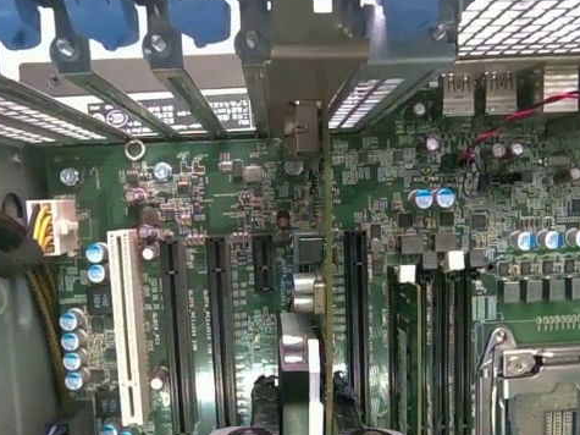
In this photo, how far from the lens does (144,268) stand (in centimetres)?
21.3

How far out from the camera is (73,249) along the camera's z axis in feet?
0.69

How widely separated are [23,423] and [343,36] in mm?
193

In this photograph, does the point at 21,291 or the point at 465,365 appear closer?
the point at 21,291

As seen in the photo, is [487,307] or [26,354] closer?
[26,354]

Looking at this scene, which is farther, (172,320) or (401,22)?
(172,320)

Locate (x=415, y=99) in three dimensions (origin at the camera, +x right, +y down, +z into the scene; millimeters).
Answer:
(54, -50, 211)

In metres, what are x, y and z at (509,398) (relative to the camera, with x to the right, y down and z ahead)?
(0.103, 0.085, 0.220)

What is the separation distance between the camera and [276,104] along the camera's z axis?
0.15 meters

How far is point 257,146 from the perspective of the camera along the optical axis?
0.707 ft

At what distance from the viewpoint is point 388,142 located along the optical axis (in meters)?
0.22

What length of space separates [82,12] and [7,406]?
6.28 inches

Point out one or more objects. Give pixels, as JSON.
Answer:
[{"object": "thin dark gpu", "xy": [300, 354]}]

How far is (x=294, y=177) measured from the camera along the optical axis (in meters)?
0.22

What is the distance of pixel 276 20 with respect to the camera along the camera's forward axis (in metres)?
0.11

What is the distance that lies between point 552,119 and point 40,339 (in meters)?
0.24

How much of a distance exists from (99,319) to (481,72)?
0.20 metres

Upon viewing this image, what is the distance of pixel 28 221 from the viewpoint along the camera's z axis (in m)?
0.19
